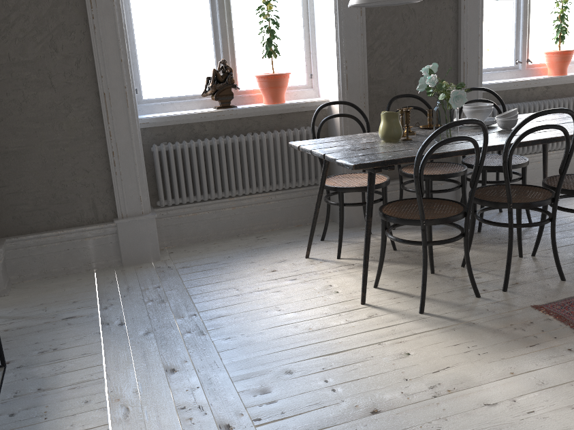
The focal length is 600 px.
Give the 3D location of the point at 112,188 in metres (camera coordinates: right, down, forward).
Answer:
(-1.09, -0.16, 3.78)

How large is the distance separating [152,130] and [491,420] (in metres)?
2.80

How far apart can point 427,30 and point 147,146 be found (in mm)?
2100

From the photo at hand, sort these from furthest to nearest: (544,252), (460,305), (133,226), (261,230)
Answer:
(261,230) → (133,226) → (544,252) → (460,305)

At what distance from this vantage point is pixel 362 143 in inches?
133

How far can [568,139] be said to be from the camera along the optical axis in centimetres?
292

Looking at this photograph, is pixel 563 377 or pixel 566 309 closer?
pixel 563 377

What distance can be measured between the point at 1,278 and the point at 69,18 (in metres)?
1.55

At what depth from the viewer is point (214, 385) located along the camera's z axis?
238cm

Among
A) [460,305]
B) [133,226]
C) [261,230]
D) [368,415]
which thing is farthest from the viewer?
[261,230]

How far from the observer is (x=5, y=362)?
266 cm

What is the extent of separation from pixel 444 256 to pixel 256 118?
1592 millimetres

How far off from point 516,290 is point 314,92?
6.98 ft

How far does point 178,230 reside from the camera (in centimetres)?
418

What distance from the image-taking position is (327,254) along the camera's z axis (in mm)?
3794

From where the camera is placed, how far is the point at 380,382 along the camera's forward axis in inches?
91.7

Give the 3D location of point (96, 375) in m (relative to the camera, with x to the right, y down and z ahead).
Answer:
(-0.80, 0.67, 2.54)

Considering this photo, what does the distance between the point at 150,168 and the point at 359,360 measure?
2.16 m

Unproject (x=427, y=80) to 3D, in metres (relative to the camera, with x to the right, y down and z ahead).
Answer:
(0.73, -0.70, 3.12)

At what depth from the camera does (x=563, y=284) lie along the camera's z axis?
310 centimetres

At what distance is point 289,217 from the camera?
14.5ft

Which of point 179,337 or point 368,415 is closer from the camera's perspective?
point 368,415
